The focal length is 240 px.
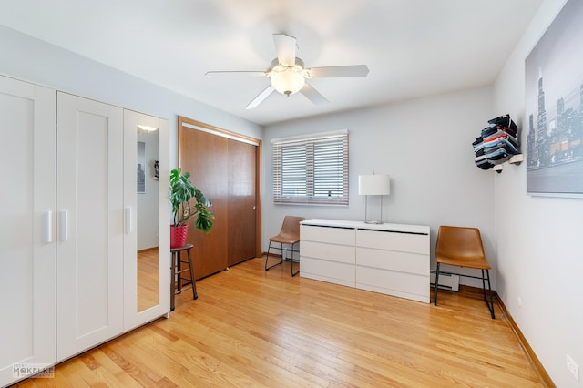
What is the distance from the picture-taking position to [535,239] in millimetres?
1778

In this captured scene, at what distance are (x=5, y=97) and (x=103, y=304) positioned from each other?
5.27 ft

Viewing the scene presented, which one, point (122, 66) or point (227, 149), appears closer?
point (122, 66)

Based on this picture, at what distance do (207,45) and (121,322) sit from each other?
2.52m

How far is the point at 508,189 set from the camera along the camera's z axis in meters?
2.34

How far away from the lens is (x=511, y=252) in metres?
2.29

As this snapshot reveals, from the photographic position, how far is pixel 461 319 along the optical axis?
238cm

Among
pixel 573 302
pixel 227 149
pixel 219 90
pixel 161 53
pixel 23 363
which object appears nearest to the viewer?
pixel 573 302

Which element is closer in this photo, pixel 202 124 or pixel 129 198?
pixel 129 198

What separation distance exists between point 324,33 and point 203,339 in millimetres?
2753

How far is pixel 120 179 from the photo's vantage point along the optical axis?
6.70 feet

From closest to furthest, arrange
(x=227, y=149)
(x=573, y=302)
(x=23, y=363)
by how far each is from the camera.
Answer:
(x=573, y=302) < (x=23, y=363) < (x=227, y=149)

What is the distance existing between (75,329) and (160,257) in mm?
763

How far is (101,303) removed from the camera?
1.95m

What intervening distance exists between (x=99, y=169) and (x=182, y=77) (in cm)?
140

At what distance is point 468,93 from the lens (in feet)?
9.86

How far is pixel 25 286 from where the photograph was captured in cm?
160

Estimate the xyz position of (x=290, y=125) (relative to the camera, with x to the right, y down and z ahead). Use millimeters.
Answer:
(-25, -1257, 4367)

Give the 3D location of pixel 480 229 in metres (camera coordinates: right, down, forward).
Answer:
(2.33, 0.43, 2.95)

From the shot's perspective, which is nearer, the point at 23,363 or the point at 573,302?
the point at 573,302

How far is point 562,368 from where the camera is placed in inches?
55.3

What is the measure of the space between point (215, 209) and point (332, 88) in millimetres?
2413

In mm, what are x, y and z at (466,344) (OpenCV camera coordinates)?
(1453, 1249, 1979)
